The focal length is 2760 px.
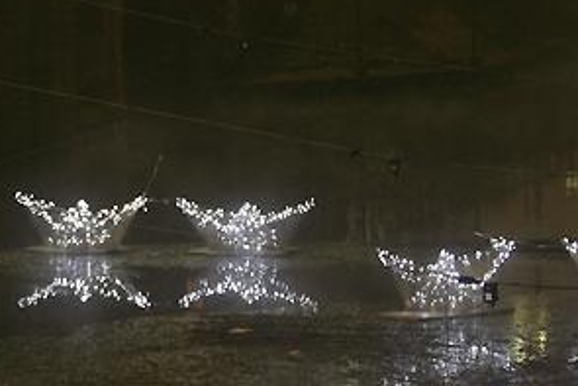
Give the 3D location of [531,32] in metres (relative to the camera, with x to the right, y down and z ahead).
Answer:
(5.78, -3.83, 66.06)

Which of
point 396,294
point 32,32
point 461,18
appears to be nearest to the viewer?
point 396,294

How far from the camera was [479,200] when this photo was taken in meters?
34.1

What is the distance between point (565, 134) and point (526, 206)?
36.8ft

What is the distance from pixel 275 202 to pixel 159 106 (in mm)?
15925

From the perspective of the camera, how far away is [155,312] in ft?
83.1

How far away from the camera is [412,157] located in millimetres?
40502

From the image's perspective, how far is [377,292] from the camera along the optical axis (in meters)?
26.4

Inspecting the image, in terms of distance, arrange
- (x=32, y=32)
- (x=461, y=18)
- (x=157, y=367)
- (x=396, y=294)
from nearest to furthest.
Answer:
1. (x=157, y=367)
2. (x=396, y=294)
3. (x=32, y=32)
4. (x=461, y=18)

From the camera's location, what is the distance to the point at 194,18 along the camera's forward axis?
5572 centimetres

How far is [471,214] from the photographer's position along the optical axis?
1283 inches

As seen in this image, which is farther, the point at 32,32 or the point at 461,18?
the point at 461,18

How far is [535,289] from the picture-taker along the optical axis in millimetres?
25897

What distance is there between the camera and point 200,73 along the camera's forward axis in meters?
54.7

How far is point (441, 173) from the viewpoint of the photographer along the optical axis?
3802 centimetres

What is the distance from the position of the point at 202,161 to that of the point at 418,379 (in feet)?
65.1

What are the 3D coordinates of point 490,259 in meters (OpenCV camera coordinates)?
(1.88, 0.62, 25.94)

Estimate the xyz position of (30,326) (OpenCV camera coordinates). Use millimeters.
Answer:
(-2323, 1198, 24743)

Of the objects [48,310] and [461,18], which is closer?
[48,310]

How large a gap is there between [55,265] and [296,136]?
15426 millimetres

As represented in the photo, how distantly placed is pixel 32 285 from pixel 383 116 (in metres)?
20.5

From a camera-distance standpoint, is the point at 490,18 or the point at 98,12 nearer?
the point at 98,12

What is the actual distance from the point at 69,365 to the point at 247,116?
26312 mm
